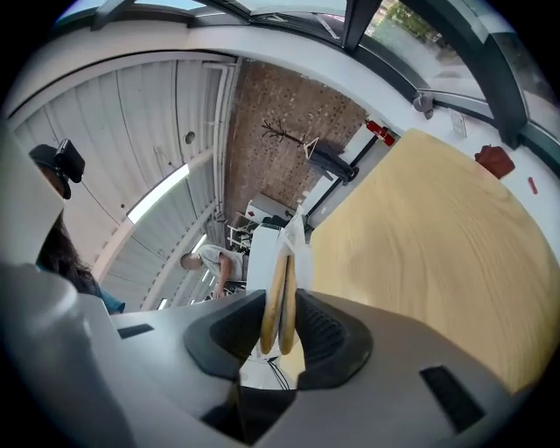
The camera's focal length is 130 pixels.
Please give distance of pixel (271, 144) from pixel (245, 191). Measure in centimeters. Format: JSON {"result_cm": 155.1}
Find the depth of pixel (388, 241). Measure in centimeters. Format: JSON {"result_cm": 22.7}
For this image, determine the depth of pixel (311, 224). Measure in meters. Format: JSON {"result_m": 3.033}
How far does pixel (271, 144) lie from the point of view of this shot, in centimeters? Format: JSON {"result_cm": 237.5}
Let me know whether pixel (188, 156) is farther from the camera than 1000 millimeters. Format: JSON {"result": true}
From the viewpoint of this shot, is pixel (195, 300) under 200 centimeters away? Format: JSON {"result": false}
